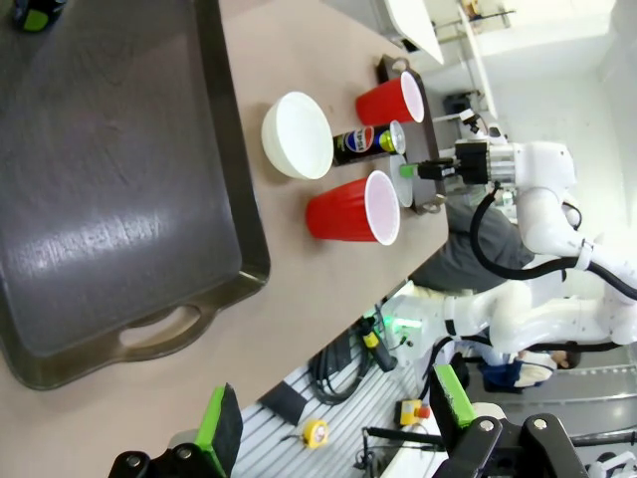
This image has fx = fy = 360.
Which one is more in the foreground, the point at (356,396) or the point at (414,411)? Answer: point at (356,396)
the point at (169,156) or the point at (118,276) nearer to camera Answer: point at (118,276)
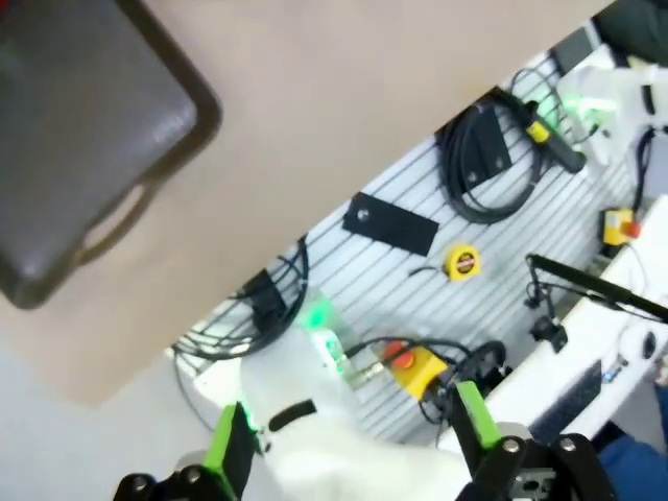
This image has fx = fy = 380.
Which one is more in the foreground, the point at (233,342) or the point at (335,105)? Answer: point at (335,105)
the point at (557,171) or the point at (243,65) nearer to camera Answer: point at (243,65)
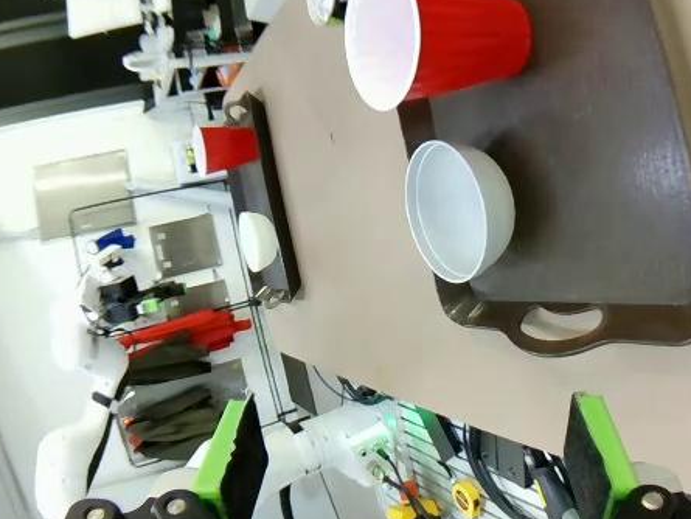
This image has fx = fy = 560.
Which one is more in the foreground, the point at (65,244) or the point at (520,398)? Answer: point at (520,398)
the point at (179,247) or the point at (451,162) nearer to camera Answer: point at (451,162)
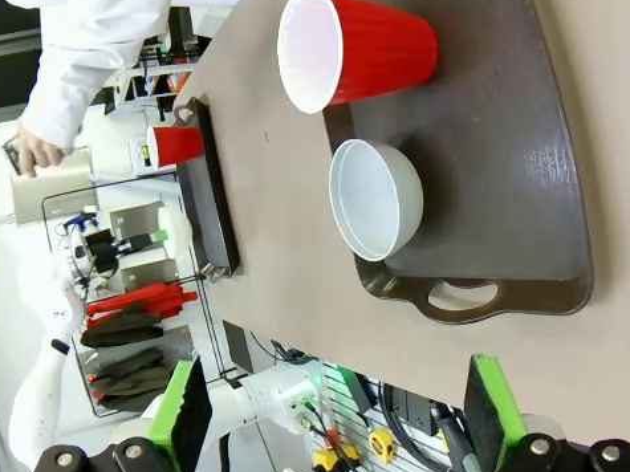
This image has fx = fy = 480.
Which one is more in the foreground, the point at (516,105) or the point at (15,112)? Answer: point at (516,105)
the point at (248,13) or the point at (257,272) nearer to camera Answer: point at (248,13)
